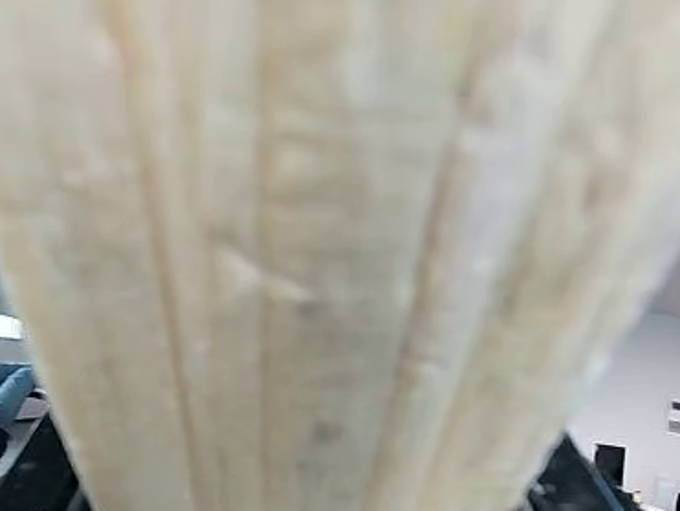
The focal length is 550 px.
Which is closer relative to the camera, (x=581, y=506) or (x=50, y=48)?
(x=50, y=48)

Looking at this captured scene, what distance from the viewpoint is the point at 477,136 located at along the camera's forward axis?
41mm

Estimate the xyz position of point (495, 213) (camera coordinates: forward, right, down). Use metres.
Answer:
(0.043, 0.011, -0.003)

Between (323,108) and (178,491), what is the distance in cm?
3.9

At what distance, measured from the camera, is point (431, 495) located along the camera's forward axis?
0.056 metres

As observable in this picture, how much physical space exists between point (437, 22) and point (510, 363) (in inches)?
1.12

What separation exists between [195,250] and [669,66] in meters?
0.035

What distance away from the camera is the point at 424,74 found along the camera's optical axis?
0.128ft

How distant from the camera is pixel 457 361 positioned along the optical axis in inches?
1.93

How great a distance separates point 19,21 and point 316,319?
0.028 m

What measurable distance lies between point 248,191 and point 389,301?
0.046ft

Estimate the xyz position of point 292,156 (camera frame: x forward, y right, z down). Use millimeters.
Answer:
(40, -3, -7)

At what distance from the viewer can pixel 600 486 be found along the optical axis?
60 mm

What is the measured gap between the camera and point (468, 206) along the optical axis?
0.043m

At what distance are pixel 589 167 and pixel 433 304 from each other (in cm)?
1.5

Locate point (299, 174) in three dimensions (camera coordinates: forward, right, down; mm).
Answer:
(41, -3, -6)

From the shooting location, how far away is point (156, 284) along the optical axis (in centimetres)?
4.3

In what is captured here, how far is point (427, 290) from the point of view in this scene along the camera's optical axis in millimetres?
45

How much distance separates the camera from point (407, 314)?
4.6 centimetres
